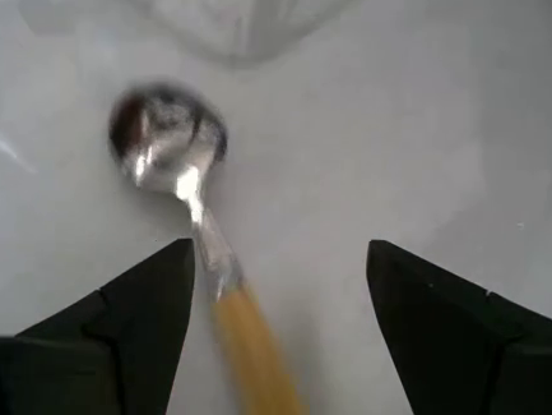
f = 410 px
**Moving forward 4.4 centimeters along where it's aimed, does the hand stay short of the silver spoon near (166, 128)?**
yes

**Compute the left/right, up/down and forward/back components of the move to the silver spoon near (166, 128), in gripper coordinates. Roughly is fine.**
4 centimeters to the left / 2 centimeters up / 6 centimeters forward

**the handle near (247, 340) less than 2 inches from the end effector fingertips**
yes

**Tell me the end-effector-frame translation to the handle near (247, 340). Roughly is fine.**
1 centimeter to the left / 4 centimeters down / 1 centimeter forward

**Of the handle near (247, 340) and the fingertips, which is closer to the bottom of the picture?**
the handle near (247, 340)

